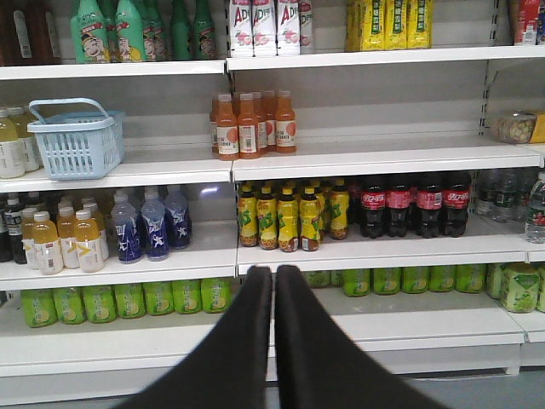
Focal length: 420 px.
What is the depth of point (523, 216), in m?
1.24
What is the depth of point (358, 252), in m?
1.13
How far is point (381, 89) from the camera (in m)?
1.28
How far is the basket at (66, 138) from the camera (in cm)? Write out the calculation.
Physical size ~ 23.2 cm
Edge pixels: (37, 140), (121, 136)
Size in the image = sqrt((121 - 37)**2 + (140 - 136)**2) = 84 px
Distance from the camera = focal length * physical size / size in the image = 420 * 23.2 / 84 = 116.0 cm
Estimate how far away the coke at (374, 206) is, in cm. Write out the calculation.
Physical size ~ 6.3 cm
Edge pixels: (361, 206), (384, 206)
Size in the image = 384 - 361 = 23 px
Distance from the camera = focal length * physical size / size in the image = 420 * 6.3 / 23 = 115.0 cm
